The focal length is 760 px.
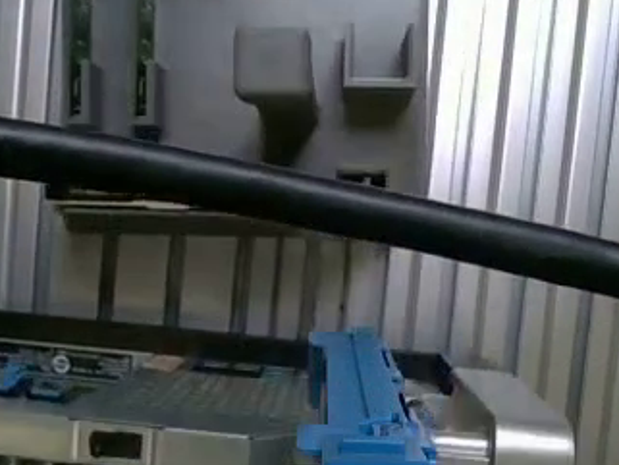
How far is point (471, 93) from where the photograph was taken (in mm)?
438

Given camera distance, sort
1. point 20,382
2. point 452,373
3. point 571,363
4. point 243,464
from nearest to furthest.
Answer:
point 243,464
point 20,382
point 452,373
point 571,363

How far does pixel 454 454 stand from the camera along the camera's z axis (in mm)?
275

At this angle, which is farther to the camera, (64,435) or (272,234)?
(272,234)

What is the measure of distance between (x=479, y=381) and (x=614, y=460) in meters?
0.145

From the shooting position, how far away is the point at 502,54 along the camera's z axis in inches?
17.22

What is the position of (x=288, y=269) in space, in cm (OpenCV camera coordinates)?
(-1.2, 2.2, 43.9)

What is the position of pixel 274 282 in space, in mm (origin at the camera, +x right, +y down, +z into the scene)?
(-20, 29, 439)

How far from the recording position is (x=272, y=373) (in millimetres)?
403

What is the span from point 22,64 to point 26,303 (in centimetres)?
13.8

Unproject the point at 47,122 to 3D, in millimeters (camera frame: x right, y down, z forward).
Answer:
(-151, -63, 444)

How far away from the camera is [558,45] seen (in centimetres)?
43.7

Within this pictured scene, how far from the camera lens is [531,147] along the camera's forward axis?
0.436 metres

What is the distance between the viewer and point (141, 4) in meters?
0.422

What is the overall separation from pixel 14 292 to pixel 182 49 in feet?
0.558

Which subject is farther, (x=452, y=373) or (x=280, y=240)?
(x=280, y=240)

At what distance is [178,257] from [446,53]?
192 millimetres

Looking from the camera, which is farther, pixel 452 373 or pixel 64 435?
pixel 452 373

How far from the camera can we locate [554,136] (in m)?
0.436

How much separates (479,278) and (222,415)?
19.5cm

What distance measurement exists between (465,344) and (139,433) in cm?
22.2

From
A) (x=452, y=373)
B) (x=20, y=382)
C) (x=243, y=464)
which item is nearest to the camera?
(x=243, y=464)

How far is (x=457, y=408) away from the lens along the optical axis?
340 mm
